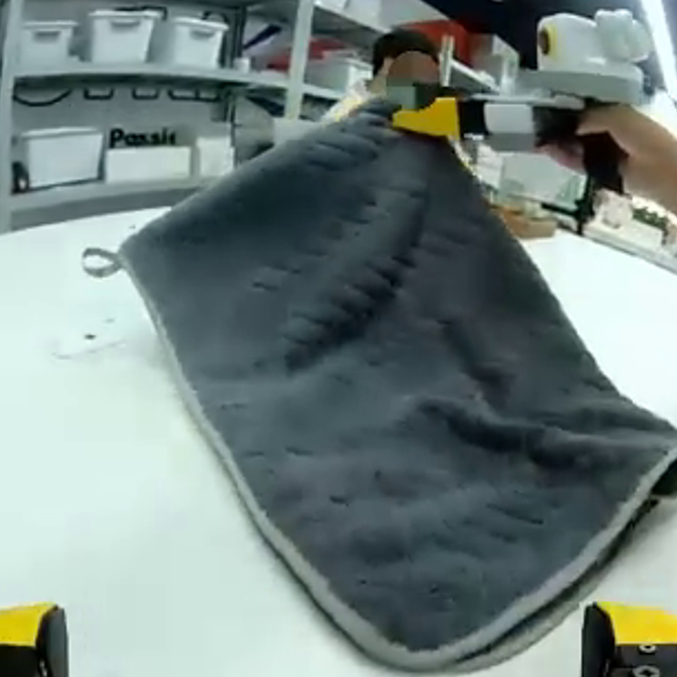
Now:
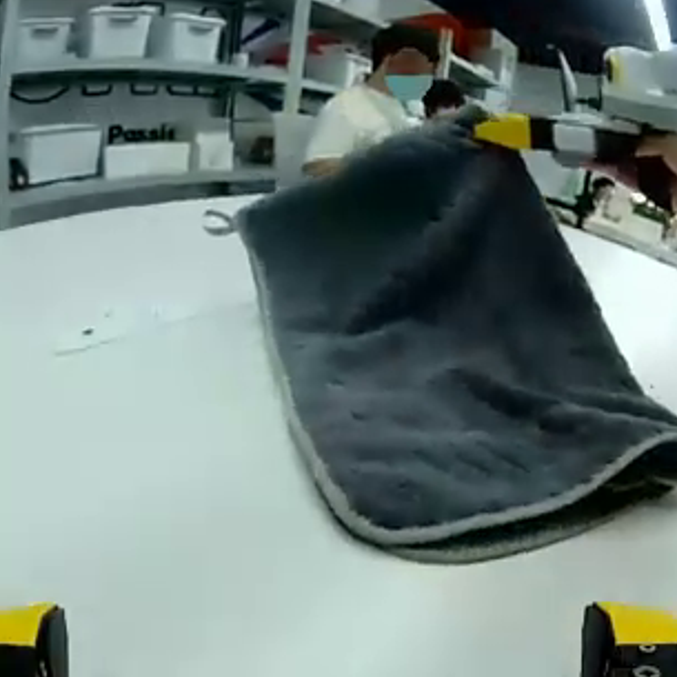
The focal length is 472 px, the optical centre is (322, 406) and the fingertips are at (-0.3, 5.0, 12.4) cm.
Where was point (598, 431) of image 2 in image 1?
[601, 462]
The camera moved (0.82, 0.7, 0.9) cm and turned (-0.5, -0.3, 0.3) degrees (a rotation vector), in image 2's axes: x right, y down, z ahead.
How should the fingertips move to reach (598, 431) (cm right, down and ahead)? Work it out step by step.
Same point in image 1: (601, 462)
Lens distortion: too large to triangulate
Estimated depth ≈ 23.5 cm
Right of the camera ≈ 15.7 cm
Down from the camera ≈ 1.4 cm
Offset = (right, down, depth) - fingertips = (15.7, 1.4, 23.5) - (-0.3, 5.0, 12.4) = (16.0, -3.6, 11.1) cm
Would closing now pinch that exact spot? no
